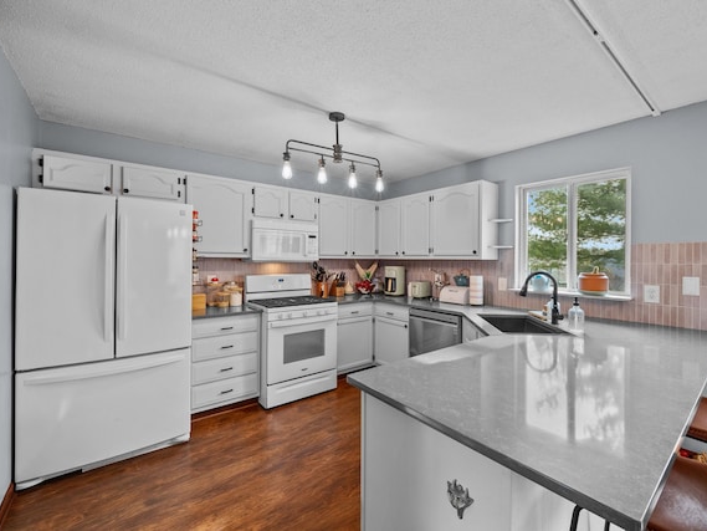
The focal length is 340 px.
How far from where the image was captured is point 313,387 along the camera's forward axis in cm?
336

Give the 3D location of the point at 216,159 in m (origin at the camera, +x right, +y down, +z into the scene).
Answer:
(-1.43, -1.10, 3.58)

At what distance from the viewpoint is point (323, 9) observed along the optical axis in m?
1.50

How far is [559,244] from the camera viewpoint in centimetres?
307

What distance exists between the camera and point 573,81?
2.03 metres

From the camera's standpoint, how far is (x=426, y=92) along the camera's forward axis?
221cm

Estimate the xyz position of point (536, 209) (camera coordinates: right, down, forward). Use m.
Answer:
(1.79, -0.54, 3.26)

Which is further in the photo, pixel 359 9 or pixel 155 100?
pixel 155 100

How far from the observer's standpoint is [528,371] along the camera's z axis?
4.38ft

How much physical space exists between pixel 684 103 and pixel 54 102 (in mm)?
4414

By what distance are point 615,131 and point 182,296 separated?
3604 mm

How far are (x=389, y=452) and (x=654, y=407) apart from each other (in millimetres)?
837

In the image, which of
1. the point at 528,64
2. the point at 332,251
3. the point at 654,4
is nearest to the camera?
the point at 654,4

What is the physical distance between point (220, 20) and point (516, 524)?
7.13ft

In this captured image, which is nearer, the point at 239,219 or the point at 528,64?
the point at 528,64

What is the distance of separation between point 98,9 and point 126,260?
140 cm

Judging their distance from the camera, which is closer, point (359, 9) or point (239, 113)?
point (359, 9)

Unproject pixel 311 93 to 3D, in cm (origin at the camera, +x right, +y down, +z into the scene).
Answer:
(-28, -113, 224)

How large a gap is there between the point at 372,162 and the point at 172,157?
6.66 feet

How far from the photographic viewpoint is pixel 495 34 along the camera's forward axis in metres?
1.63

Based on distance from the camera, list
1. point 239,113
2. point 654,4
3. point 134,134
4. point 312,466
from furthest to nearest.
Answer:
point 134,134 > point 239,113 > point 312,466 > point 654,4

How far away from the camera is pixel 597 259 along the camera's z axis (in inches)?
111

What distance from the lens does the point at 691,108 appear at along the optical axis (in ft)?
7.46
